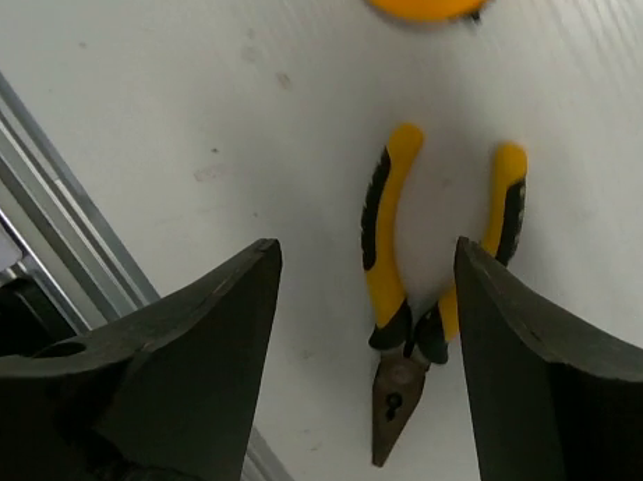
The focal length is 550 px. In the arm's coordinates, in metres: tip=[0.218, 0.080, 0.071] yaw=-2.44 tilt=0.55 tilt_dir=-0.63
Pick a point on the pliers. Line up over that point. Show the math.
Pliers: pixel (409, 345)
Spot straight below the gripper: (393, 189)
Error right in the image ≈ 0.007 m
Error up in the image ≈ -0.070 m
Image right, in the arm's axes = (cos(yaw), sin(yaw)) = (cos(-2.44), sin(-2.44)) = (-0.764, -0.645)
Image up, in the arm's axes = (-sin(yaw), cos(yaw)) = (0.645, -0.764)
Move = error right × image right + error up × image up = 0.007 × (-0.764, -0.645) + (-0.070) × (0.645, -0.764) = (-0.050, 0.049) m
Goal = tip + move = (0.218, 0.080) + (-0.050, 0.049) = (0.168, 0.129) m
Distance to move = √((-0.050)² + 0.049²) = 0.070 m
Lined up before moving (within 0.02 m)? 0.070 ≥ 0.02, so no
